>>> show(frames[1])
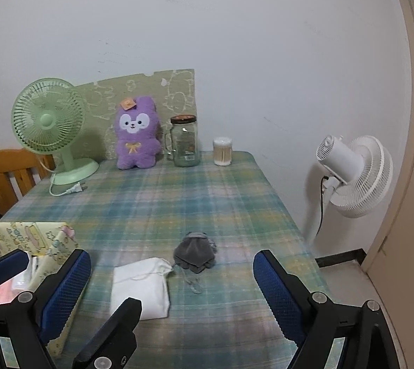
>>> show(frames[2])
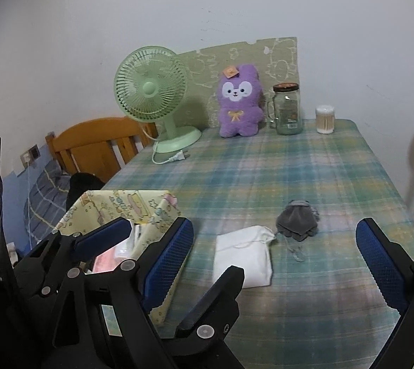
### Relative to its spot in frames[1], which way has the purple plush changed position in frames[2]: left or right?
right

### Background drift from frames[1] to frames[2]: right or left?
right

